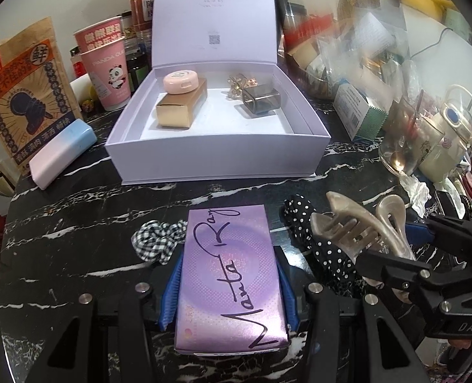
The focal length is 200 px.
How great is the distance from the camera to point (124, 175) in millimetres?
190

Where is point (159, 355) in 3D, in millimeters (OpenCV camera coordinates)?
(-59, 129, 107)

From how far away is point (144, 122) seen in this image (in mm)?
257

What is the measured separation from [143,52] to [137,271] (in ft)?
1.363

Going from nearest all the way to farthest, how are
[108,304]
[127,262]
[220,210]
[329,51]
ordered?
[108,304]
[220,210]
[127,262]
[329,51]

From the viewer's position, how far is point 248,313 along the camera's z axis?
7.7 centimetres

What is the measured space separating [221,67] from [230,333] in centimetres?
36.5

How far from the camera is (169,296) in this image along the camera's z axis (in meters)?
0.075

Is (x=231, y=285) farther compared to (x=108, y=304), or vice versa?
(x=231, y=285)

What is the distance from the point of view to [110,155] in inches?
6.46

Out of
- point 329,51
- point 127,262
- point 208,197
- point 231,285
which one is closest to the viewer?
point 231,285

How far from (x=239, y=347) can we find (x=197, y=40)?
395 mm

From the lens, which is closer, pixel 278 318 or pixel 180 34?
pixel 278 318

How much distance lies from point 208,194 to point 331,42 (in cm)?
32.6

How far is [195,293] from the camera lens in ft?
0.275

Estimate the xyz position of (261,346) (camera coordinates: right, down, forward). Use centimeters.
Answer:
(1.2, 6.6, 6.5)

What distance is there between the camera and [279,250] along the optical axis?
10.7 centimetres

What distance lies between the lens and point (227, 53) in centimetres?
28.8

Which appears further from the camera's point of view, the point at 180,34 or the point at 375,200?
the point at 180,34

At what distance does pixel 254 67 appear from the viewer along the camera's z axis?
1.002ft

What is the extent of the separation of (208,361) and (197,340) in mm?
79

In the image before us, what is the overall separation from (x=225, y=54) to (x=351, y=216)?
32.7 cm

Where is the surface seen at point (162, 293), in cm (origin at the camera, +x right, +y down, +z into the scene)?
(-3.2, 4.4, 7.3)
